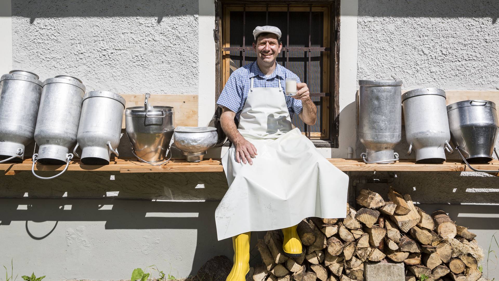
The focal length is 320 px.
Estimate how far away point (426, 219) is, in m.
2.574
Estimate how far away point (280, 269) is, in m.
2.482
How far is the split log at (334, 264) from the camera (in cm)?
251.2
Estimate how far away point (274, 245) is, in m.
2.543
